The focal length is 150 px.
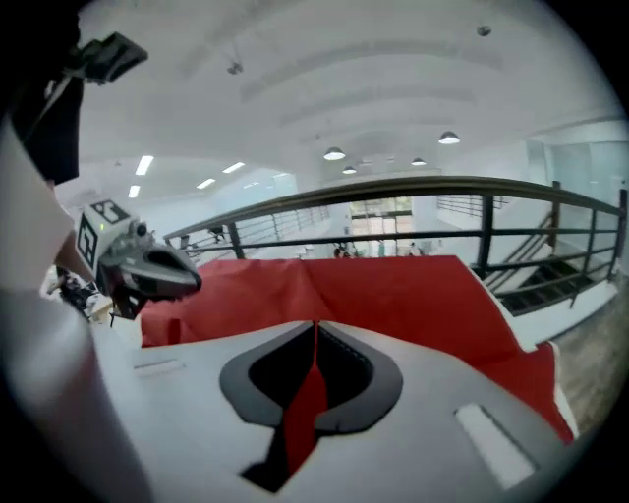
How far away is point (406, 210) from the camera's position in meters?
6.921

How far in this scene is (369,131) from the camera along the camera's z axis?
4179 millimetres

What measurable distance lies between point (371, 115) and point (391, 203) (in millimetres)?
4675

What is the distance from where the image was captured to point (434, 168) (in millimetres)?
5186

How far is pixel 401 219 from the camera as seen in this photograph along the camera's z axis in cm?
712.8

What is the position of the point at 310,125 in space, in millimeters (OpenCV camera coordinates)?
(-213, -3796, 3765)

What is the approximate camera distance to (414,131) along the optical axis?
382.3 cm

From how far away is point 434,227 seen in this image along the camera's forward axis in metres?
6.300

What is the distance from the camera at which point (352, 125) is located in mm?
3880

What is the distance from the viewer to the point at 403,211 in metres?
6.983

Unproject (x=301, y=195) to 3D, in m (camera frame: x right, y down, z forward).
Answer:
(-0.077, -0.259, 0.697)

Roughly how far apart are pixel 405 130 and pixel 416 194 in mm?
5772

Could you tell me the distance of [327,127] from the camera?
3948mm

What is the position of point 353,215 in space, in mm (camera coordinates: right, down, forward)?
(2008, -1857, 7975)
